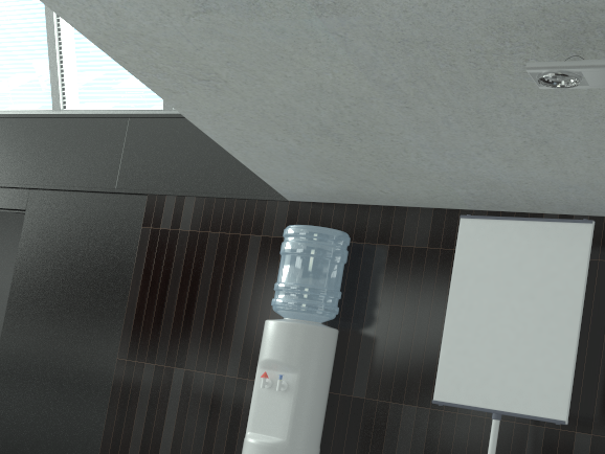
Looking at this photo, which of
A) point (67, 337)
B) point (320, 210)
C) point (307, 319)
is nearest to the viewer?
point (307, 319)

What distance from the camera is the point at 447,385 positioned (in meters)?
4.59

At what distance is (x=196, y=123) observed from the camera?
4.72 m

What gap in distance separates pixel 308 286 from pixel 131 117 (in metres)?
2.12

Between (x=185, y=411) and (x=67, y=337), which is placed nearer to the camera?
(x=185, y=411)

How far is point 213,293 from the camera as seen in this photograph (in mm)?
5759

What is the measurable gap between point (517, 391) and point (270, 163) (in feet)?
5.82

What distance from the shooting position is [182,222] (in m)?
5.98

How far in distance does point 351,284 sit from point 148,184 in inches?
65.4

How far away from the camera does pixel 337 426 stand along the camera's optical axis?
5.22 meters

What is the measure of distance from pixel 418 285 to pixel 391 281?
6.2 inches

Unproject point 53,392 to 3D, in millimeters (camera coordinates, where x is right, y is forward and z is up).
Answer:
(-1681, 6199, -1122)

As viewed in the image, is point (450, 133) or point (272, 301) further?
point (272, 301)

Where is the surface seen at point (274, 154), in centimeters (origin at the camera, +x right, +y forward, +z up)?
(-15, 491, 38)

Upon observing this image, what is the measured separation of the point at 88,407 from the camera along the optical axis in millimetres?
6044

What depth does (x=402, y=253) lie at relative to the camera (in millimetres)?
5245

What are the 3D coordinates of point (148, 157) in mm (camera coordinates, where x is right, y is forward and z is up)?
(-1035, 6221, 465)

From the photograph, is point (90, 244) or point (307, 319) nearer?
point (307, 319)

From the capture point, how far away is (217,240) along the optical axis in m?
5.83

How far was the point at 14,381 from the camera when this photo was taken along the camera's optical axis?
6.38m

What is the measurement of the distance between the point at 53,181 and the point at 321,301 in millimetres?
2539

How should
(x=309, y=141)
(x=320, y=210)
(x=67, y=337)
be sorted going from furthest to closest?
(x=67, y=337) > (x=320, y=210) > (x=309, y=141)

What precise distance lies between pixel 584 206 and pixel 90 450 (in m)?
3.45
